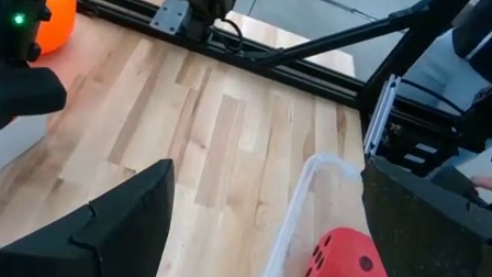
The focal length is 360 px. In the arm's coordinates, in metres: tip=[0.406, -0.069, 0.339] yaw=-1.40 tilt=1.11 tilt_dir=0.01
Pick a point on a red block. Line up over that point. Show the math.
Red block: pixel (345, 273)
Spot straight below the gripper: below the picture
Error right in the picture: about 0.194 m
Error up in the picture: about 0.068 m
Picture right, in the arm's axes = (cos(yaw), sin(yaw)) = (cos(-1.40), sin(-1.40)) = (0.170, -0.985)
Picture up, in the arm's axes = (-sin(yaw), cos(yaw)) = (0.985, 0.170)
Move = error right * picture right + error up * picture up = 0.194 * (0.170, -0.985) + 0.068 * (0.985, 0.170) = (0.100, -0.180) m
Target = tip + move = (0.406, -0.069) + (0.100, -0.180) = (0.506, -0.249) m
Length of the move = sqrt(0.100^2 + (-0.180)^2) = 0.206 m
Lined up before moving (within 0.02 m)? 0.206 >= 0.02, so no
